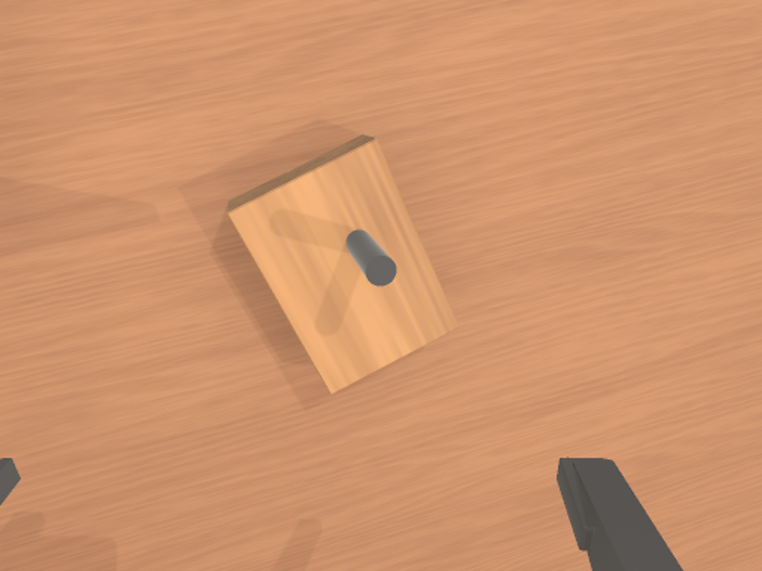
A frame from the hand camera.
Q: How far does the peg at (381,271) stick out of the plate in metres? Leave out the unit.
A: 0.03
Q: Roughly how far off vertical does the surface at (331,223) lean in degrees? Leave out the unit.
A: 90
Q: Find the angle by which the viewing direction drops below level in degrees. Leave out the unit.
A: 69
